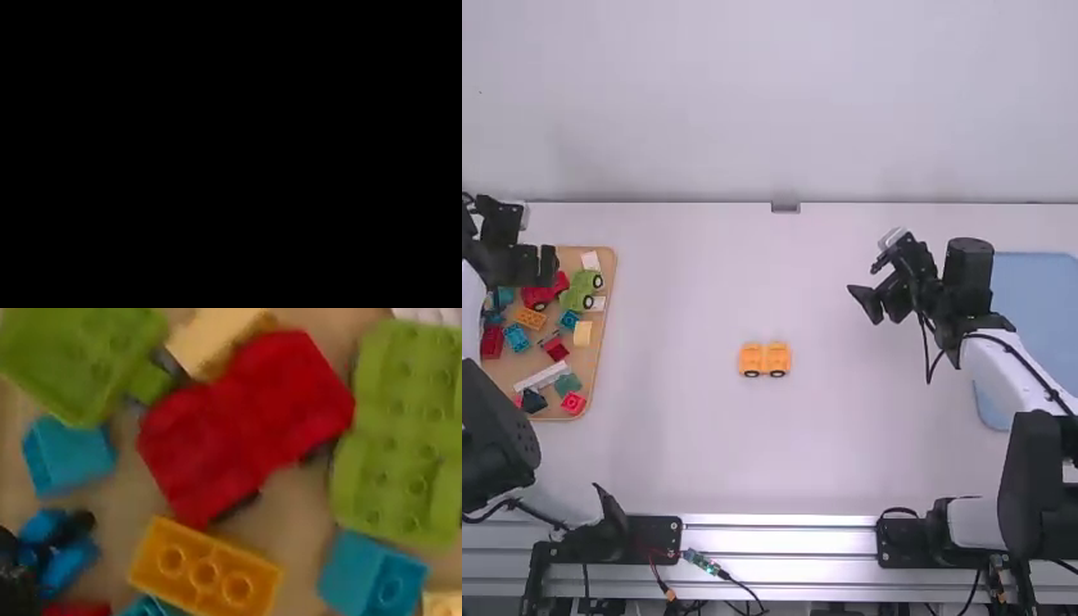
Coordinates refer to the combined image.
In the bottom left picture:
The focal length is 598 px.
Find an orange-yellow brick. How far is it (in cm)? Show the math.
Pixel: (206, 577)
Opposite edges: (138, 550), (272, 604)
Apparent size = √((272 − 138)² + (604 − 550)²) = 144 px
Real size ≈ 6.6 cm
Distance from the camera = focal length × real size / apparent size = 598 × 6.6 / 144 = 27.4 cm
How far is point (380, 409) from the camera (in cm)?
26.1
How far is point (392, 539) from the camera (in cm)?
25.2
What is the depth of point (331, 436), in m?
0.264
